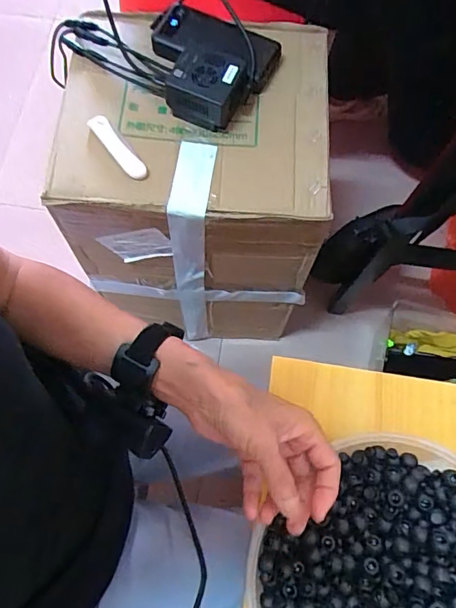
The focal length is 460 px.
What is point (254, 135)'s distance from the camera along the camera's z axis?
1.864ft

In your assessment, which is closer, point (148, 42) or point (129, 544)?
point (129, 544)

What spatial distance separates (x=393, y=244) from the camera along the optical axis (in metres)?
0.717

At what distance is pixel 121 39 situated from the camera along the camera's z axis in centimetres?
57.5

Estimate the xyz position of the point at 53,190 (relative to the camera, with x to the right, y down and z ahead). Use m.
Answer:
(-0.195, -0.127, 0.517)

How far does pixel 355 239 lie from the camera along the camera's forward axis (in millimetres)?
758

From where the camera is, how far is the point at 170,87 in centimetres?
53.6

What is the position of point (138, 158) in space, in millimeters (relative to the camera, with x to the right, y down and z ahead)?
(-103, -167, 533)

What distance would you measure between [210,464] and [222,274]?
0.287m

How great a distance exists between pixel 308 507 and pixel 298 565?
73 millimetres

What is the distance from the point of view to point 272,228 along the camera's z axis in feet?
1.804

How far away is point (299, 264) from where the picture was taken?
64.4 centimetres

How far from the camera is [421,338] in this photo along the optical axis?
3.027 feet

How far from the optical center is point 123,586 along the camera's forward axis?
43.9 centimetres

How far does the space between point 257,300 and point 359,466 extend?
41.3cm

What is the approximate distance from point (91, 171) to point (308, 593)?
18.64 inches

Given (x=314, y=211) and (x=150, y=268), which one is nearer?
(x=314, y=211)

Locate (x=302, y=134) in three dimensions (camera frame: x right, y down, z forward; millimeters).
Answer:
(92, -210, 582)

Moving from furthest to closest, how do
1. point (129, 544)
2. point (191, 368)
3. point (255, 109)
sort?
point (255, 109), point (129, 544), point (191, 368)

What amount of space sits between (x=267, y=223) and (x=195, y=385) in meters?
0.272

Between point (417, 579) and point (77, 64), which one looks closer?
point (417, 579)

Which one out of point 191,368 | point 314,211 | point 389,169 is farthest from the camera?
point 389,169

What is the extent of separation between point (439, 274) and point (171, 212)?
72.4cm
